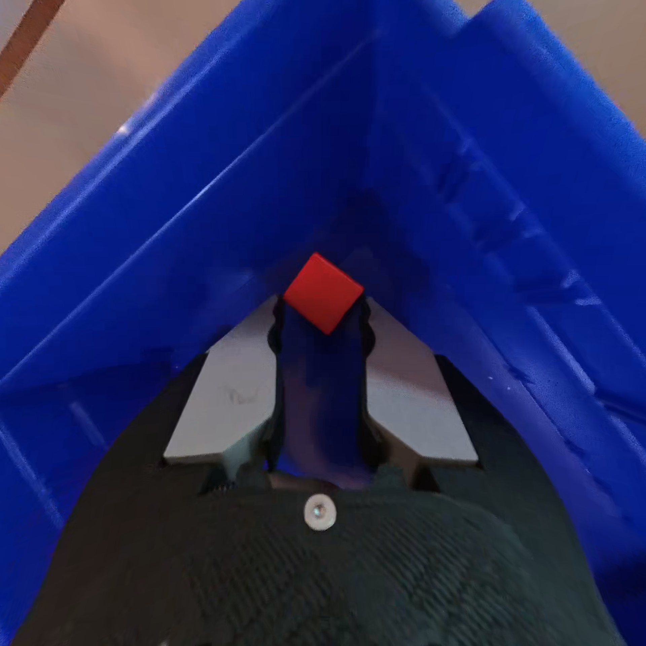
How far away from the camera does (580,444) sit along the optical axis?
0.131 m

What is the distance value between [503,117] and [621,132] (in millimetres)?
23

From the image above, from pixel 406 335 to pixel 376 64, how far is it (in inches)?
3.48

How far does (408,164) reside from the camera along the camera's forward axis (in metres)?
0.106

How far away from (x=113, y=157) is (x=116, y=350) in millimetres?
112

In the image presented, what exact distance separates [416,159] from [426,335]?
90 millimetres

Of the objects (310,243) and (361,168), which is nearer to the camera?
(361,168)

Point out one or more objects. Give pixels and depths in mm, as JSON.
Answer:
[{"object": "red cube", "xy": [323, 292], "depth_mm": 136}, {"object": "blue box", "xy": [454, 209], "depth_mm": 99}]

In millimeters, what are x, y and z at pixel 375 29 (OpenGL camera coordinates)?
(15, 81, -75)

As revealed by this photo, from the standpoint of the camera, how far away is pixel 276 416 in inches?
2.87

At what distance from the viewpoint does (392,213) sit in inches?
5.91

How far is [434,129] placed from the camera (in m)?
0.083

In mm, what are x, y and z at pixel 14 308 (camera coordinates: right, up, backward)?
(-97, 5, -85)

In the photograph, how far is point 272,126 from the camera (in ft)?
0.277

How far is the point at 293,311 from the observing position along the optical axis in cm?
16.6

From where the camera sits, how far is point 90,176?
6.9cm

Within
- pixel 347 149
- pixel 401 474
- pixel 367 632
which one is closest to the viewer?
pixel 367 632

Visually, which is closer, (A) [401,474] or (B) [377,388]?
(A) [401,474]
